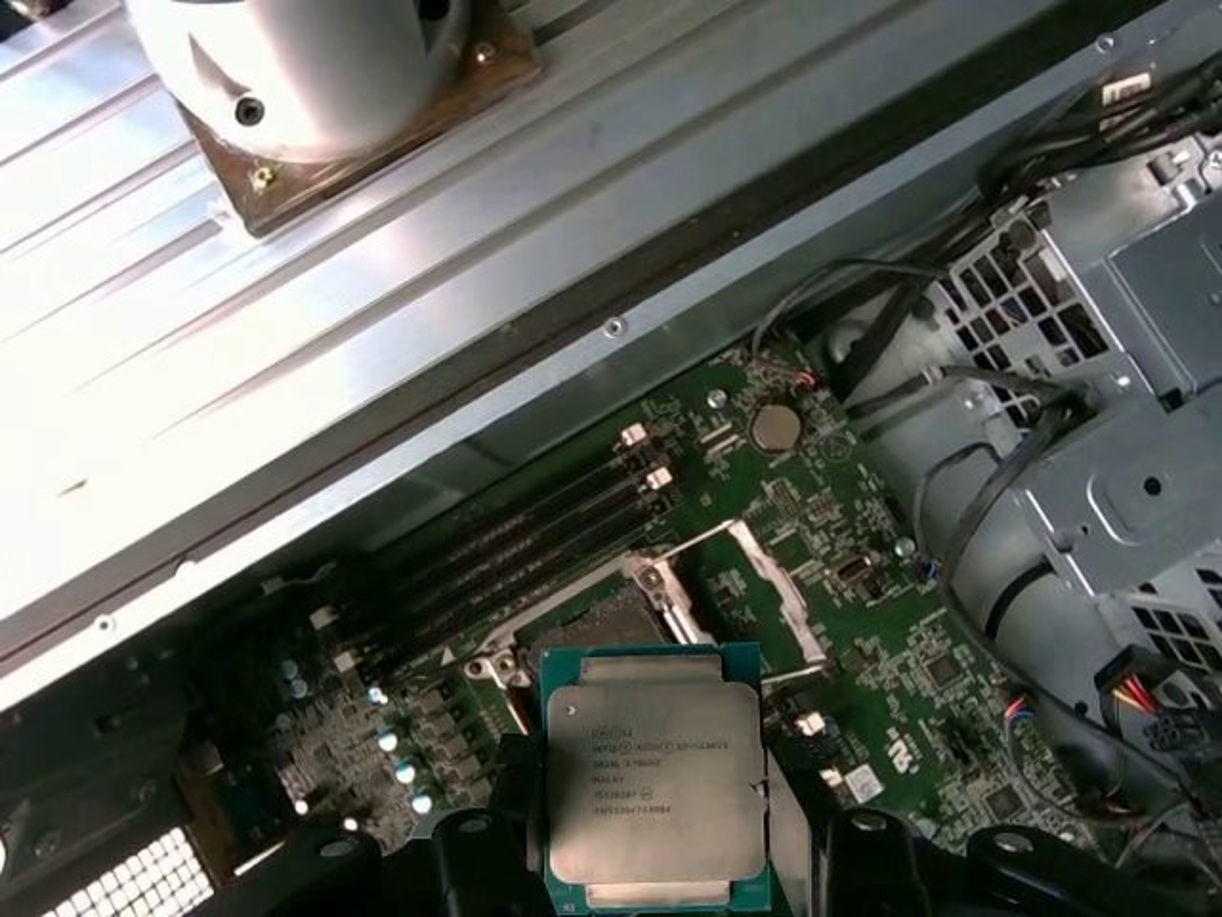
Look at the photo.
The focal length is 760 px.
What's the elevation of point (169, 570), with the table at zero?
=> 16 cm
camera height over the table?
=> 33 cm
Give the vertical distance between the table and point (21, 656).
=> 16 cm
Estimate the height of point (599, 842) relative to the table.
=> 19 cm
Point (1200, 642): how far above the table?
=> 3 cm
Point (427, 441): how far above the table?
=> 16 cm
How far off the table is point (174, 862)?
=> 6 cm
